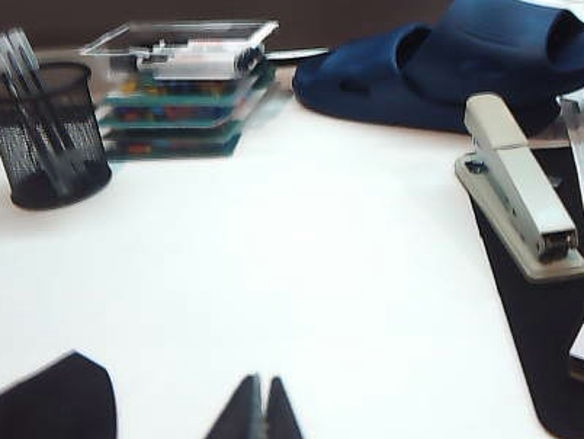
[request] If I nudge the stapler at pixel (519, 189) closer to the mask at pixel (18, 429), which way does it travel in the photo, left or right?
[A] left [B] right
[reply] [A] left
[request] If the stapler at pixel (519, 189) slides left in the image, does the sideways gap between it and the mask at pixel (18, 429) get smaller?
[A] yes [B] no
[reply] [A] yes
